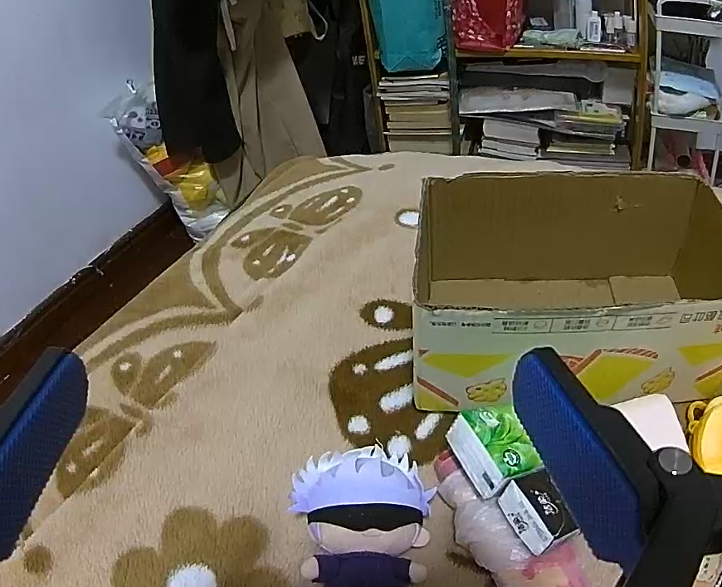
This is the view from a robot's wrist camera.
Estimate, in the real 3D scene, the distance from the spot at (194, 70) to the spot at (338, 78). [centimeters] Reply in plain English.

The spot at (194, 70) and the spot at (338, 78) are 39.9 cm apart.

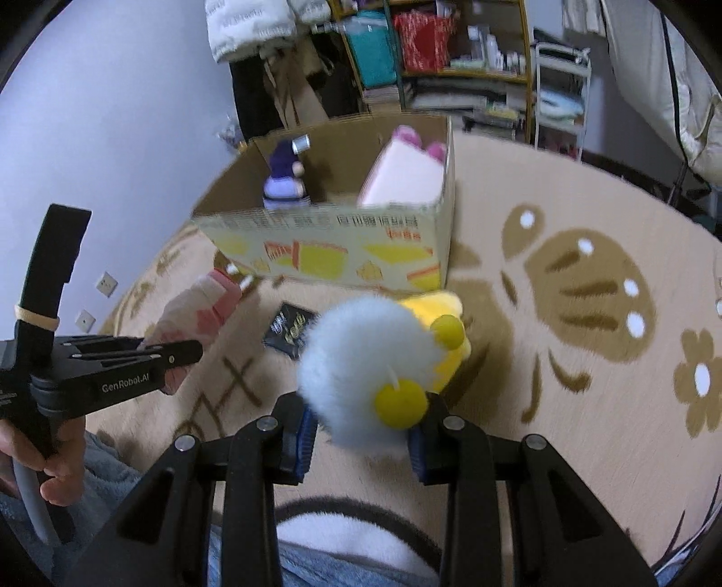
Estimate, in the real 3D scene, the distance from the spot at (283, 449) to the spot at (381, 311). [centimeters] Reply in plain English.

The spot at (283, 449) and the spot at (381, 311) are 5.4 cm apart.

